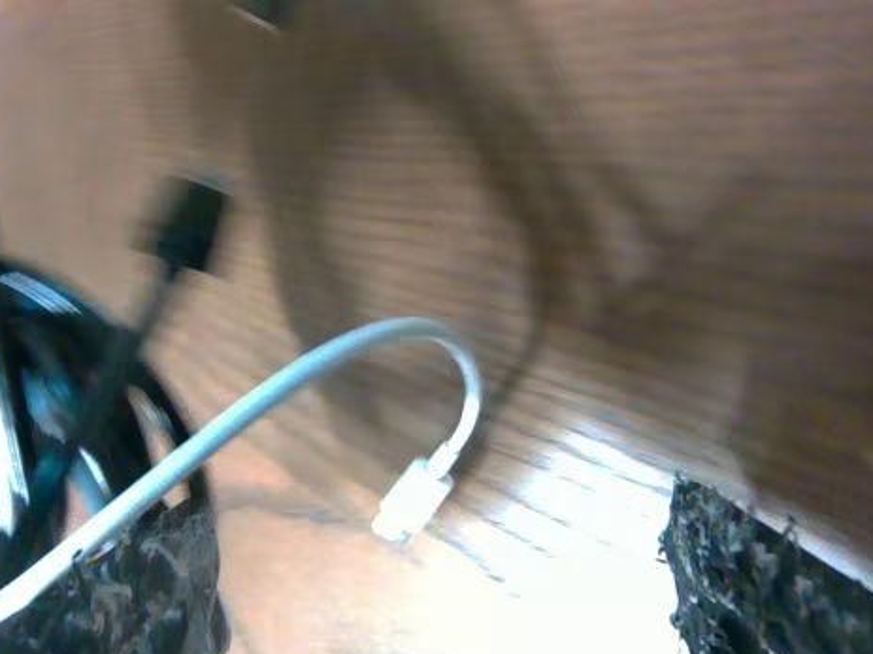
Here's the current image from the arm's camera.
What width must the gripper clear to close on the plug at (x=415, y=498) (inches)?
approx. 0.5 inches
